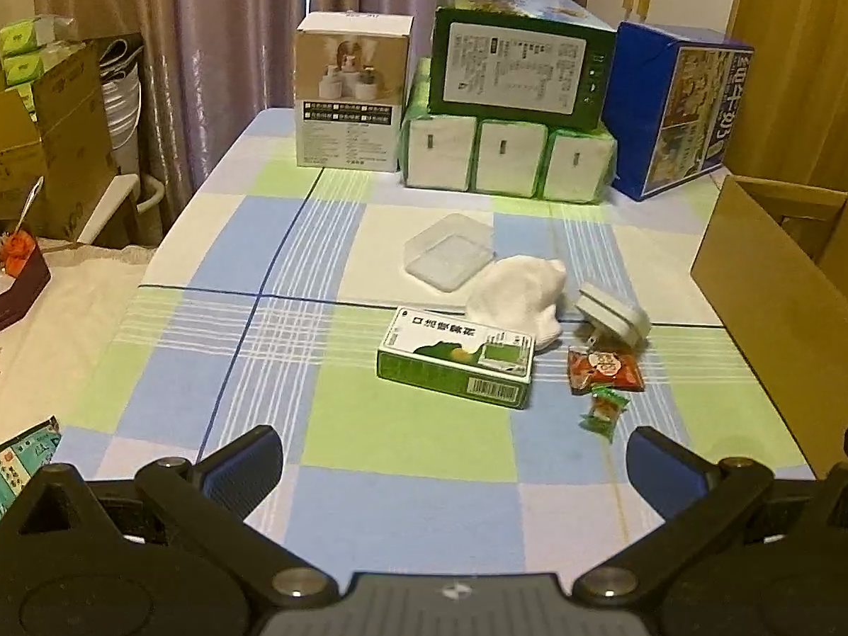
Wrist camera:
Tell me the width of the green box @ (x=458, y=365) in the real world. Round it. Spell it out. Six centimetres
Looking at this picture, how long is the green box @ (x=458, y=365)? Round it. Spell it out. Eleven centimetres
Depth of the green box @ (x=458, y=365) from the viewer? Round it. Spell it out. Thirty-nine centimetres
